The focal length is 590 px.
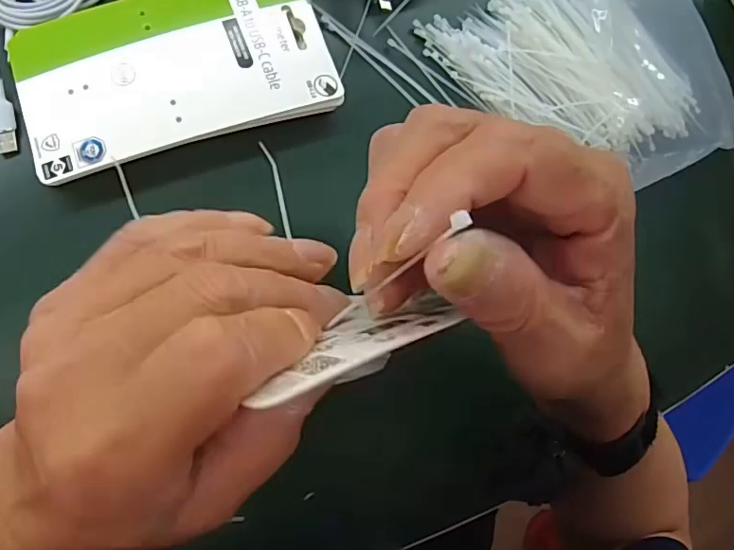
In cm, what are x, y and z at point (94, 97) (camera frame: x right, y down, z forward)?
(-14.6, -10.3, 29.3)

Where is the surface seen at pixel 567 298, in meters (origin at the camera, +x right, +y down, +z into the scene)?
(0.063, 0.006, 0.174)

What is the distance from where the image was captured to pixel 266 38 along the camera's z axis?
12.64 inches

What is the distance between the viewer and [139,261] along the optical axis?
156mm

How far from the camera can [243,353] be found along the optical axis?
0.127 m

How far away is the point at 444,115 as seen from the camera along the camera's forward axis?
0.549ft

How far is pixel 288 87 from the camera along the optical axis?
32.2 cm

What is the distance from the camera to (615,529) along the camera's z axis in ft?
0.975

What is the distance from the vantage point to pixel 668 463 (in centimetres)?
30.4

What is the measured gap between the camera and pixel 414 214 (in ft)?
0.490

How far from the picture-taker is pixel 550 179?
153mm
